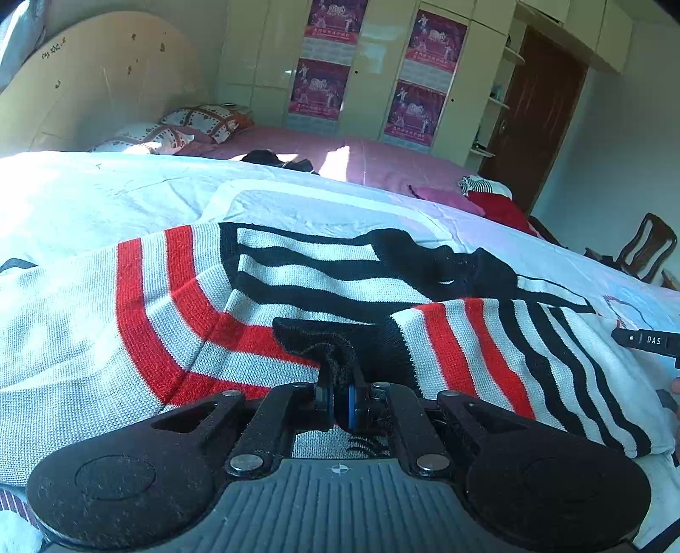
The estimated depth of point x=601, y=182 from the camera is 2.078 metres.
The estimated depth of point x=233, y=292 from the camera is 0.183 metres.
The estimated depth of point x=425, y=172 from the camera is 1.447 metres.
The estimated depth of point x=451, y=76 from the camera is 1.890 metres.
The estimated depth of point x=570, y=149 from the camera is 2.457 metres.
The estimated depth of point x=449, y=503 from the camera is 0.050 metres.
